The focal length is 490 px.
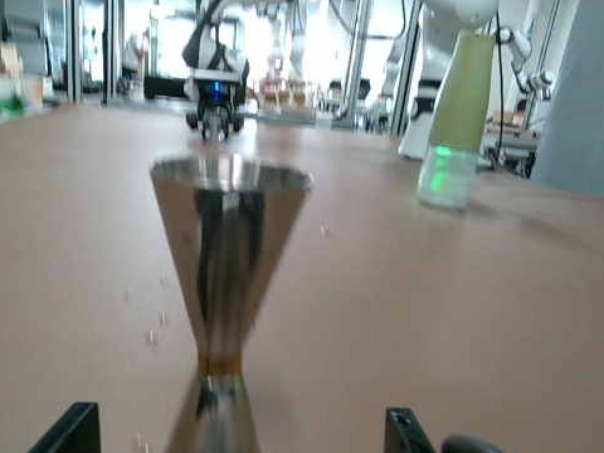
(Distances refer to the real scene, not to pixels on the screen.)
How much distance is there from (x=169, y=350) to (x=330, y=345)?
94 millimetres

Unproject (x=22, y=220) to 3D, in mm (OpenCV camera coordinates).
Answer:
(-258, -5, 432)

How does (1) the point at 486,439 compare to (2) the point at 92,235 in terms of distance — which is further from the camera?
(2) the point at 92,235

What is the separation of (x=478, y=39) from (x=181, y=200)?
62.6 centimetres

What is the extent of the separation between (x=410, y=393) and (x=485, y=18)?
101.4 cm

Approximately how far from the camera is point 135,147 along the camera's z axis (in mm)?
909

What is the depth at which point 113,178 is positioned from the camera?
642 millimetres

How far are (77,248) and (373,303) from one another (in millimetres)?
239

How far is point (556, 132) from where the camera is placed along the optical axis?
192.3cm

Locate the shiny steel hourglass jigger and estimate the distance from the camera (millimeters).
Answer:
[227,329], 143 millimeters

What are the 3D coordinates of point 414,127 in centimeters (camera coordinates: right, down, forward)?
(26.7, -23.5, 119.0)

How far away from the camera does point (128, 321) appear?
0.932 ft

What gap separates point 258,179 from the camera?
0.157 m

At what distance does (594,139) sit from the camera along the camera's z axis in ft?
5.711

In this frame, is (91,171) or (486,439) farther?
(91,171)

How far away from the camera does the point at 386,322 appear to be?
33.0cm

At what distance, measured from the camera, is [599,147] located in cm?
171.2

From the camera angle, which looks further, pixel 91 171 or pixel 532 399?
pixel 91 171
